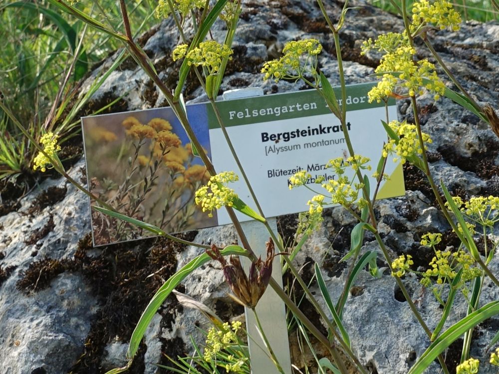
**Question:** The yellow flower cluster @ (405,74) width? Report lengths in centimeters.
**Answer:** 3.1 cm

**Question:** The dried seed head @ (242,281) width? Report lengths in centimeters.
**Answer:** 3.6 cm

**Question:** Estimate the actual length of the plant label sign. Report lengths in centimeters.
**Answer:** 21.4 cm

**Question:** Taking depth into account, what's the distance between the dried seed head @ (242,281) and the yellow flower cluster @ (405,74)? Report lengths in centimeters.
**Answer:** 13.1 cm

